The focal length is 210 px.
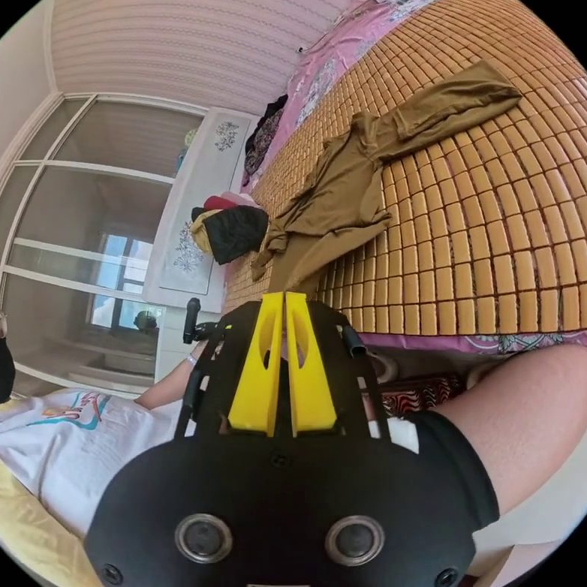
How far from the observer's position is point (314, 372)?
0.073m

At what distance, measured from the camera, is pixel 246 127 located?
1.390m

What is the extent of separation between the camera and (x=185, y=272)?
1.150m

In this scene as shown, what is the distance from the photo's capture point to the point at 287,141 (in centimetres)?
73.6

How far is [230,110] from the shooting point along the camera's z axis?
1355 millimetres

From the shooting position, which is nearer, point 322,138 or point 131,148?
point 322,138

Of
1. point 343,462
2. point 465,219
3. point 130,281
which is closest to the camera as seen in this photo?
point 343,462

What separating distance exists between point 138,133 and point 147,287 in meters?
1.381

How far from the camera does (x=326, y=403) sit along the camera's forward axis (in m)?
0.063

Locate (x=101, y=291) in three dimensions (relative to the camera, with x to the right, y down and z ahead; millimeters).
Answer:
(-1172, -13, 961)

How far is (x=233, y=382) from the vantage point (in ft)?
0.222

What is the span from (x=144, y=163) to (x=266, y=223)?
4.485 ft

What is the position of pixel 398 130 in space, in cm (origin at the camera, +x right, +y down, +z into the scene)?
(16.7, -25.0, 24.7)

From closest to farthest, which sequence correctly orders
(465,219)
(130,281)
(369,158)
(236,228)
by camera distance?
(465,219)
(369,158)
(236,228)
(130,281)

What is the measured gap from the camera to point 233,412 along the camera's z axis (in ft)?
0.193

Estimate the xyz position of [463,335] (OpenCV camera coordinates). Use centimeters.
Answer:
(17.1, 4.1, 17.0)

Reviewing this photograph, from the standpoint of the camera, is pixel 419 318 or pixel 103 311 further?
pixel 103 311

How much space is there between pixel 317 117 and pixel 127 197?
1.367 m

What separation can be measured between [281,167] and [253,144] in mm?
611

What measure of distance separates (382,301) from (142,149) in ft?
6.495

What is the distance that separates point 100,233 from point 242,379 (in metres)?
1.640

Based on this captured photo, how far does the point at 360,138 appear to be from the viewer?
1.098ft

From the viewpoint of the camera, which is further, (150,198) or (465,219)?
(150,198)
